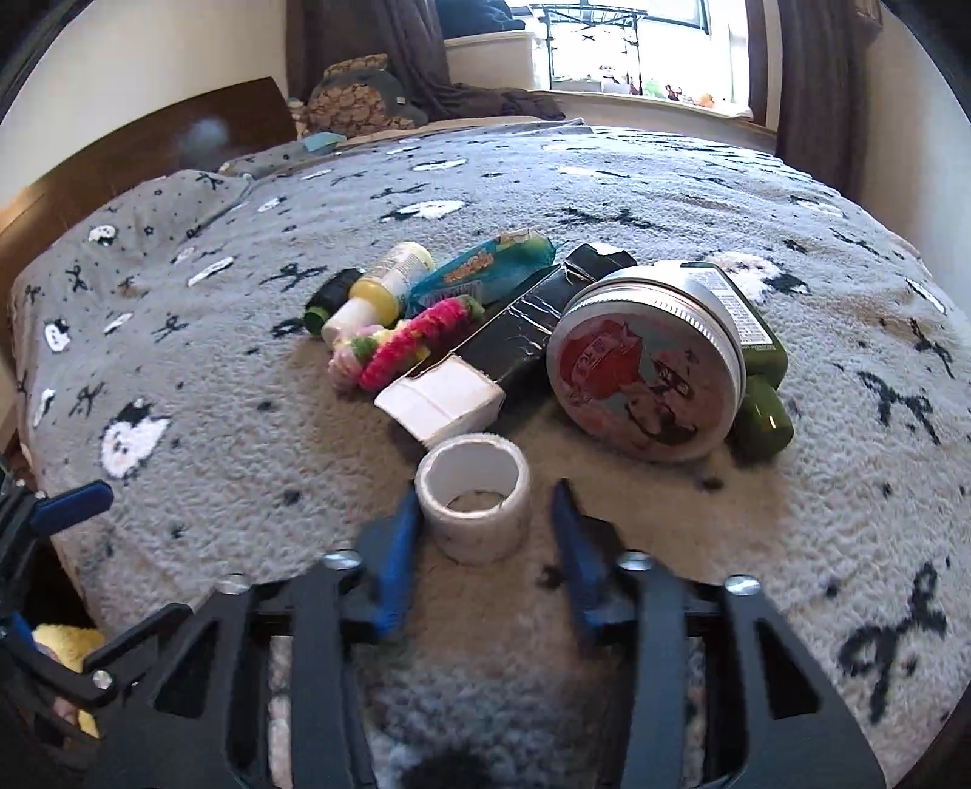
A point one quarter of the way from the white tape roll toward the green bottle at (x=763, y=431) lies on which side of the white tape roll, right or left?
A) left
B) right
B
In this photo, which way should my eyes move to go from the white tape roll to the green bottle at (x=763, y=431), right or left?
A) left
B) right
B
